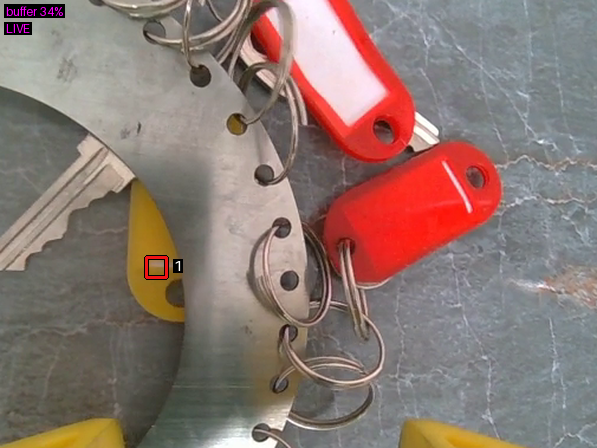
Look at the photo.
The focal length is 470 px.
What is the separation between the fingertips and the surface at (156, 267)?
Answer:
4.1 cm
